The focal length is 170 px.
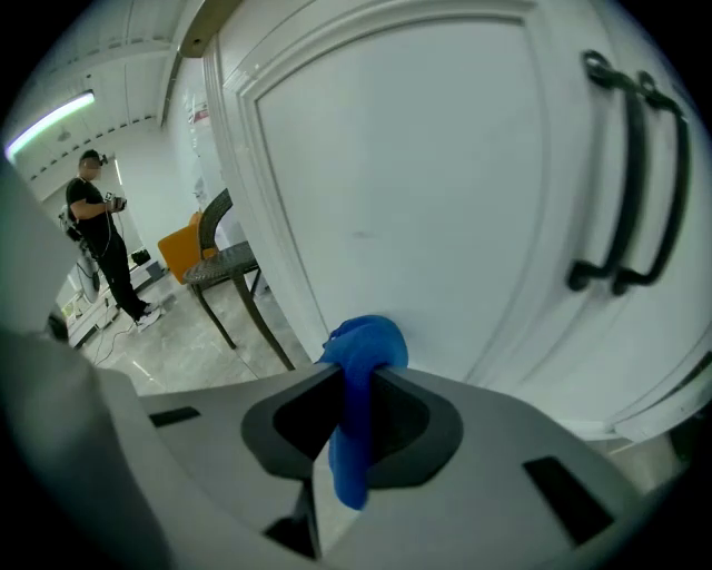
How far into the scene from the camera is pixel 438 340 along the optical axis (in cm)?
14.0

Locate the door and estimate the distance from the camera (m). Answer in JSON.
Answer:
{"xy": [388, 199], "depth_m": 0.096}

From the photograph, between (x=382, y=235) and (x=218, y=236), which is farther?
(x=218, y=236)

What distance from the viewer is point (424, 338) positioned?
0.150m

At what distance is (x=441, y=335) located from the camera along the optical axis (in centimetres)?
13.6

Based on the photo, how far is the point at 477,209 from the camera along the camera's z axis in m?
0.074

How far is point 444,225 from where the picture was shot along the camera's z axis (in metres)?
0.088

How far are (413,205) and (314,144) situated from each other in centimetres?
8.0

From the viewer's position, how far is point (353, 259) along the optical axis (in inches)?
5.47

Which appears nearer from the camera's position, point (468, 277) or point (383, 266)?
point (468, 277)

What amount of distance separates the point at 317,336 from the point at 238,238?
0.822 meters

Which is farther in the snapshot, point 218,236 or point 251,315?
point 218,236

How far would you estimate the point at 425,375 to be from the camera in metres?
0.082

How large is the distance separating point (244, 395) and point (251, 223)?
193 millimetres

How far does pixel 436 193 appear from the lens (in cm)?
8.0

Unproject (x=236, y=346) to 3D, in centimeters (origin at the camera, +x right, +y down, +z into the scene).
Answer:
(-53.7, 28.9, 62.2)

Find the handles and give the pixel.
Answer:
(634, 178)

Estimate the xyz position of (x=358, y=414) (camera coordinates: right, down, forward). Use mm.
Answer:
(1, 88, 95)

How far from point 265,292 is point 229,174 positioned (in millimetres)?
886
